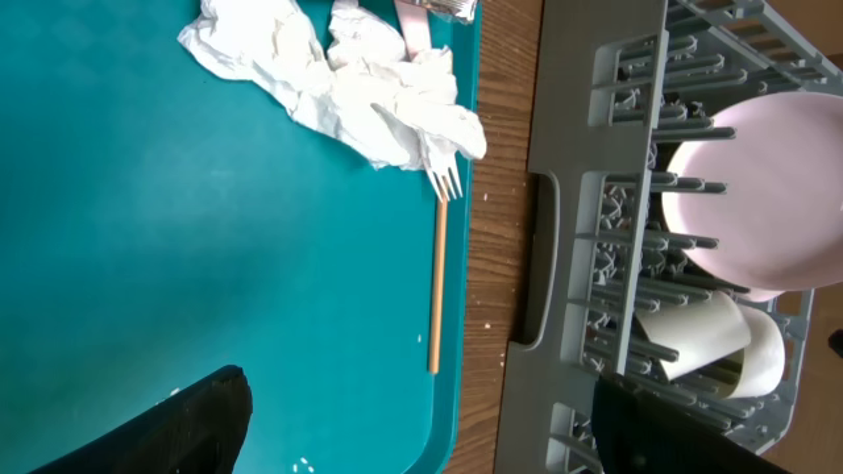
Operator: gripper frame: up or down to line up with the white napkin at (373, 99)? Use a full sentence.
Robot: For pointing at the white napkin at (373, 99), the required vertical shift in the end effector's frame is up.
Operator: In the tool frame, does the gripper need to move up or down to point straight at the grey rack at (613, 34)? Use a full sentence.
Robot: For pointing at the grey rack at (613, 34), the required vertical shift in gripper coordinates is up.
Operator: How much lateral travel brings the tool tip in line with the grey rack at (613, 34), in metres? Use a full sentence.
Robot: Laterally, the grey rack at (613, 34) lies away from the gripper tips by 0.141 m right.
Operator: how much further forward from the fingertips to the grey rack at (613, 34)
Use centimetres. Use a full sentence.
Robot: The approach-axis offset between the TCP and the grey rack at (613, 34) is 27.8 cm.
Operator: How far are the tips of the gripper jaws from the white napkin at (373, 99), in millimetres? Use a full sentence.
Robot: The gap from the gripper tips to the white napkin at (373, 99) is around 186 mm.
